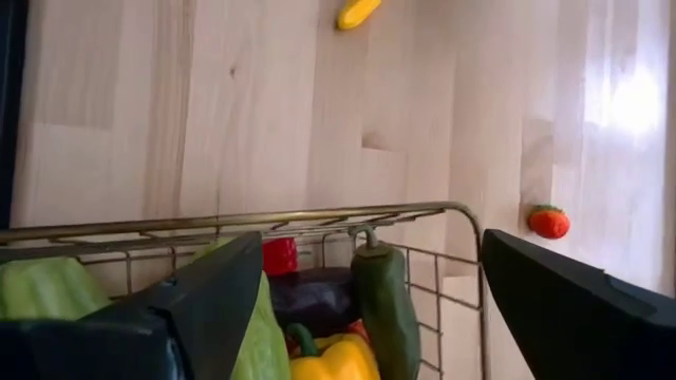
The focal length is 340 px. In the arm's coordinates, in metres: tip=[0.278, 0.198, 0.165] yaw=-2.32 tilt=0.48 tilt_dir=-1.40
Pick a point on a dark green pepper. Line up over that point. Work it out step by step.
Dark green pepper: at (378, 263)
Where the gripper would land: (283, 216)
Error right in the image ≈ 0.048 m
Error up in the image ≈ -0.026 m
Image right, in the arm's axes = (cos(yaw), sin(yaw)) = (cos(-2.32), sin(-2.32)) = (-0.681, -0.732)
Image up, in the arm's axes = (-sin(yaw), cos(yaw)) = (0.732, -0.681)
Move = error right * image right + error up * image up = 0.048 * (-0.681, -0.732) + (-0.026) * (0.732, -0.681) = (-0.052, -0.017) m
Target = tip + move = (0.278, 0.198) + (-0.052, -0.017) = (0.226, 0.181) m
Distance to move = sqrt((-0.052)^2 + (-0.017)^2) = 0.055 m
Lined up before the move (within 0.02 m)? 0.055 >= 0.02, so no
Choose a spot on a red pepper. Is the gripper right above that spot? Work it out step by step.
Red pepper: at (280, 253)
Where the gripper would land: (283, 216)
Error right in the image ≈ -0.007 m
Error up in the image ≈ -0.026 m
Image right, in the arm's axes = (cos(yaw), sin(yaw)) = (cos(-2.32), sin(-2.32)) = (-0.681, -0.732)
Image up, in the arm's axes = (-sin(yaw), cos(yaw)) = (0.732, -0.681)
Move = error right * image right + error up * image up = -0.007 * (-0.681, -0.732) + (-0.026) * (0.732, -0.681) = (-0.014, 0.023) m
Target = tip + move = (0.278, 0.198) + (-0.014, 0.023) = (0.264, 0.221) m
Distance to move = sqrt((-0.014)^2 + 0.023^2) = 0.027 m
Lined up (within 0.02 m)? 0.027 >= 0.02, so no
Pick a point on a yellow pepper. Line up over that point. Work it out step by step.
Yellow pepper: at (345, 362)
Where the gripper would land: (283, 216)
Error right in the image ≈ 0.024 m
Error up in the image ≈ -0.083 m
Image right, in the arm's axes = (cos(yaw), sin(yaw)) = (cos(-2.32), sin(-2.32)) = (-0.681, -0.732)
Image up, in the arm's axes = (-sin(yaw), cos(yaw)) = (0.732, -0.681)
Move = error right * image right + error up * image up = 0.024 * (-0.681, -0.732) + (-0.083) * (0.732, -0.681) = (-0.077, 0.039) m
Target = tip + move = (0.278, 0.198) + (-0.077, 0.039) = (0.201, 0.237) m
Distance to move = sqrt((-0.077)^2 + 0.039^2) = 0.086 m
Lined up before the move (within 0.02 m)? 0.086 >= 0.02, so no
